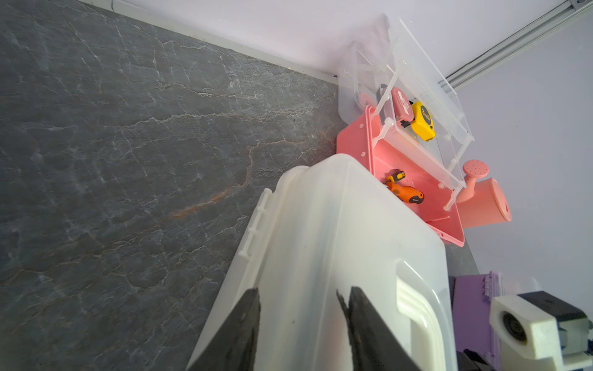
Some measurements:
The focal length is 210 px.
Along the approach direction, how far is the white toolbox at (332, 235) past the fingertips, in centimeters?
2.7
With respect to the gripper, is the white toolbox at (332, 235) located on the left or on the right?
right
